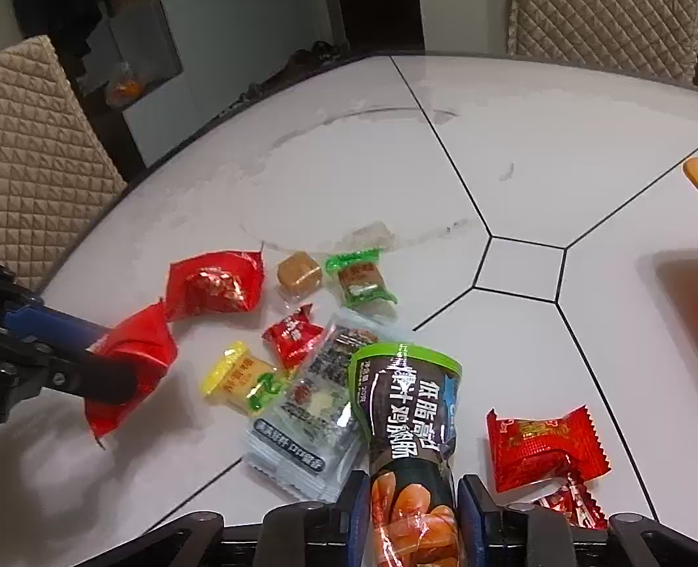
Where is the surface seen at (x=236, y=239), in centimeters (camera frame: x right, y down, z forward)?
(-7.8, -3.2, 33.6)

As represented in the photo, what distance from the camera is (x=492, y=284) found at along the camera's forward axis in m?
0.26

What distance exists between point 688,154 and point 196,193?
0.41 m

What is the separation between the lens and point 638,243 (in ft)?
0.85

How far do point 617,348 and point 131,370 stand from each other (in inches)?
8.75

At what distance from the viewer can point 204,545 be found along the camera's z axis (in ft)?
0.24

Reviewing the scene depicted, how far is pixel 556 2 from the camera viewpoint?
2.921 feet

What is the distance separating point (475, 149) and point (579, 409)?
23.9 centimetres

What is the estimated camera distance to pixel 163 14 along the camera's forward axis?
74.48 inches

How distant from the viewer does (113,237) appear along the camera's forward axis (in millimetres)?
389

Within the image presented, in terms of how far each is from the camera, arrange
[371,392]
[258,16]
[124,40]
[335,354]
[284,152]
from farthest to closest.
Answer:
[258,16] > [124,40] > [284,152] > [335,354] > [371,392]

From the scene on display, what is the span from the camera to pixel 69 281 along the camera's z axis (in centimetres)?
36.0

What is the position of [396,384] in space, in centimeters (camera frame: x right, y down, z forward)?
(1.7, 3.6, 17.4)

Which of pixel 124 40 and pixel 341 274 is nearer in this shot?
pixel 341 274

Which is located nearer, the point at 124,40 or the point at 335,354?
the point at 335,354

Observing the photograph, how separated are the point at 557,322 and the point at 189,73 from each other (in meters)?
2.35

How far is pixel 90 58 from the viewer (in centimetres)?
185.7

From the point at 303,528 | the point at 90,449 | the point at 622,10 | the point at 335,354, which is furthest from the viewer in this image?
the point at 622,10

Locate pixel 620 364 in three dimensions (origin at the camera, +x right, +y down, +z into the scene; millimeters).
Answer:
(127, 35, 202)

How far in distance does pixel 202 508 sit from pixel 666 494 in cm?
20.0

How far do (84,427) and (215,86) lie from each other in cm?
239.3

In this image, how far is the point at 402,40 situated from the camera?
9.016ft

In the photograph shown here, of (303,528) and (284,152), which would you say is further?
(284,152)
